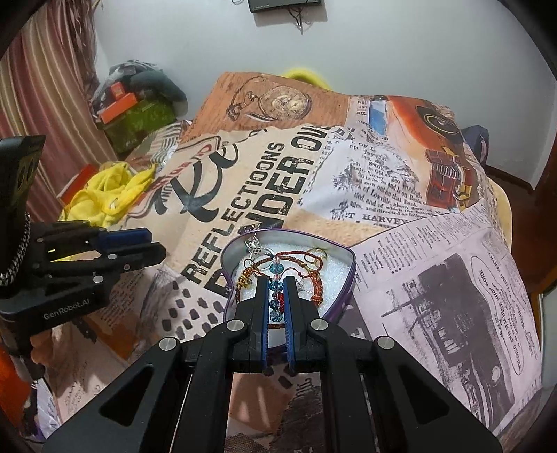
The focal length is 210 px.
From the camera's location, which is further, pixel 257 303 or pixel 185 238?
pixel 185 238

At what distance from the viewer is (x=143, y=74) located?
101.0 cm

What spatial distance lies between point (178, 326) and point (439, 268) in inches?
9.00

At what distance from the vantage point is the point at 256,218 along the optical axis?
0.717ft

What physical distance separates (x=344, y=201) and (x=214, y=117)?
439mm

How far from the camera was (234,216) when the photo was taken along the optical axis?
0.228 m

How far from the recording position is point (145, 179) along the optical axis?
0.514 meters

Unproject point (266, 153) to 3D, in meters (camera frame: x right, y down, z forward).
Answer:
(-0.007, -0.104, 0.278)

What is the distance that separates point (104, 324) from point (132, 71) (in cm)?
175.7

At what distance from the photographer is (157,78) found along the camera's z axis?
108.1 centimetres

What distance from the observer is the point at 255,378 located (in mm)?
122

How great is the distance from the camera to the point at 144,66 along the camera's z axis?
40.49 inches

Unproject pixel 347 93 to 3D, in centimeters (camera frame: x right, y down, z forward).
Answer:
(45.7, -82.5, 105.0)

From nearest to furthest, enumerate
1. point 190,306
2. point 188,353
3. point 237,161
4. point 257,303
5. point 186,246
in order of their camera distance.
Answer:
point 188,353, point 257,303, point 190,306, point 186,246, point 237,161

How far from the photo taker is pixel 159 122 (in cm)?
133.5

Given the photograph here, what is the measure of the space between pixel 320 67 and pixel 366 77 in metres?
0.276

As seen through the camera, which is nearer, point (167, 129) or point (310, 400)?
point (310, 400)

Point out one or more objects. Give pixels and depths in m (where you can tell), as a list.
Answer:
- printed blanket (434, 278): 0.138 m
- purple tin (343, 303)
- beaded strand (276, 298)
